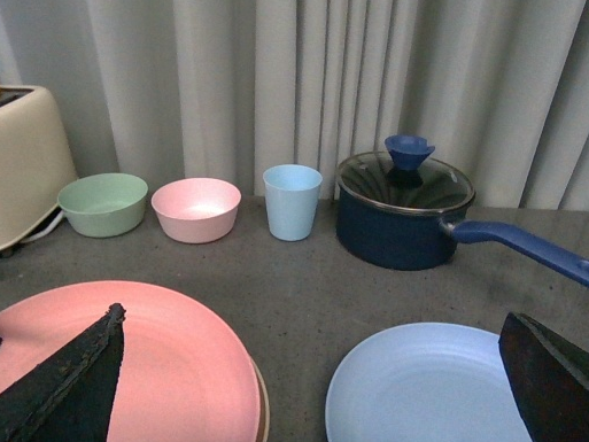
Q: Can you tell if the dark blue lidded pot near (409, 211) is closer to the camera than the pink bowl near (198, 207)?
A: yes
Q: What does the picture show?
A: Pink and light blue plates, two small bowls, a blue cup and a dark blue lidded pot sit on a dark tabletop in front of a pale curtain, with black gripper fingers at the edges.
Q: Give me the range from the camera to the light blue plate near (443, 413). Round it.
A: 38 cm
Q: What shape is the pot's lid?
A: The lid is round.
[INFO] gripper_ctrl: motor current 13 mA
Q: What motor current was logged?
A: 13 mA
